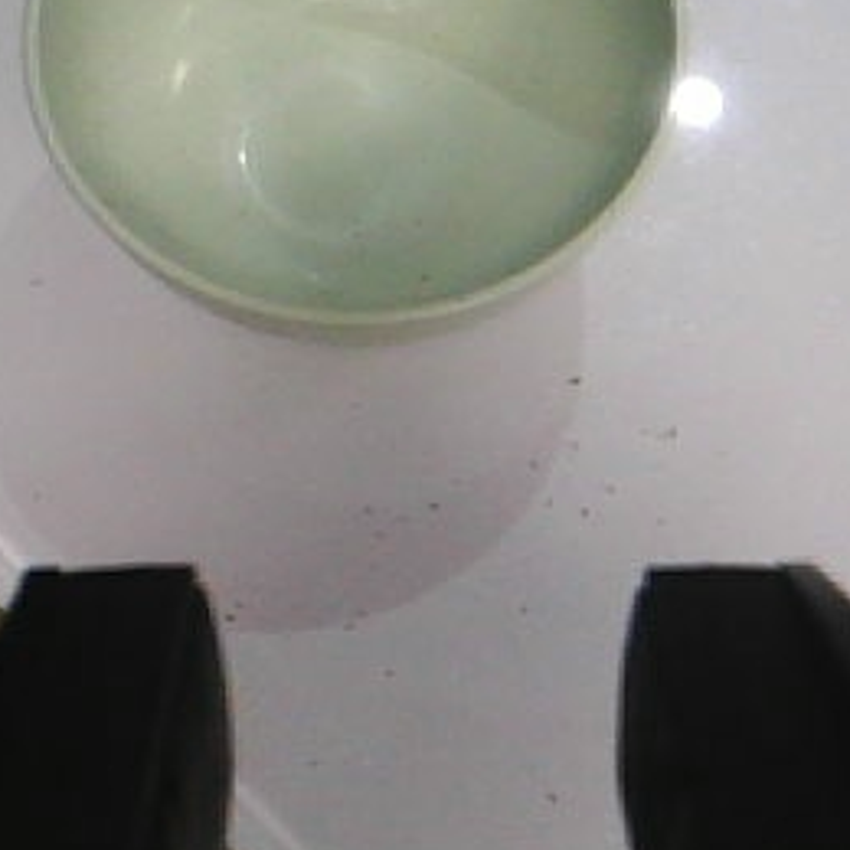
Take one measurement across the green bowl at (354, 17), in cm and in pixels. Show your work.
Actual size ≈ 12.8 cm
Opposite edges: (27, 50), (675, 50)
Apparent size = 675 - 27 = 648 px
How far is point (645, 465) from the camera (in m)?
0.350
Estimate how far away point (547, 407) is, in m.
0.356
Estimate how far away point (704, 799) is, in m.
0.089
